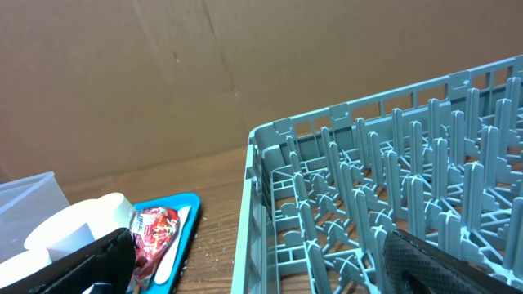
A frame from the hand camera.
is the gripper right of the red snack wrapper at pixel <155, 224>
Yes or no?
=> yes
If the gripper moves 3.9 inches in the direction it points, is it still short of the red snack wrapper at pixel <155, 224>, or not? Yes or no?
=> yes
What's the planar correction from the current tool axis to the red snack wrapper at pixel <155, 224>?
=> left by 6.1 inches; down by 7.8 inches
